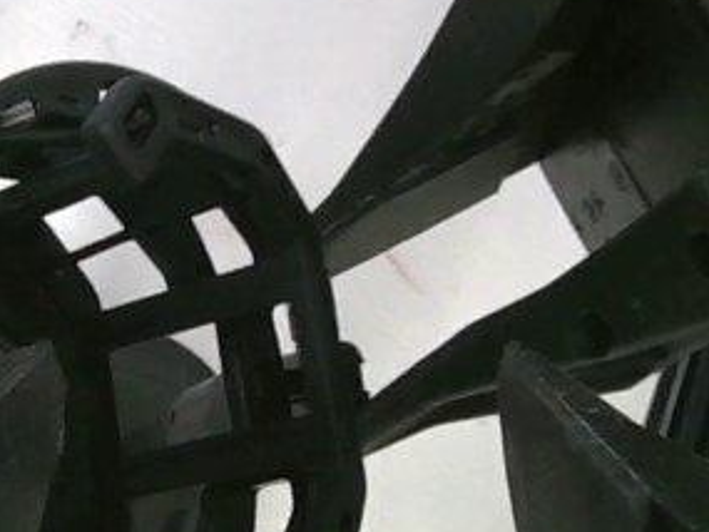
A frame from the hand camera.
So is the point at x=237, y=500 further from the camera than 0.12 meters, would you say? yes
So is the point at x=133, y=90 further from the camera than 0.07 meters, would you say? yes
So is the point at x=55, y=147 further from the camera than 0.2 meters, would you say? no
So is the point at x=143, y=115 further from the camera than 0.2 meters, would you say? no
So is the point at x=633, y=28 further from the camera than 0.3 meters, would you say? no
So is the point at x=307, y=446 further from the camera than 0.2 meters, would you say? no
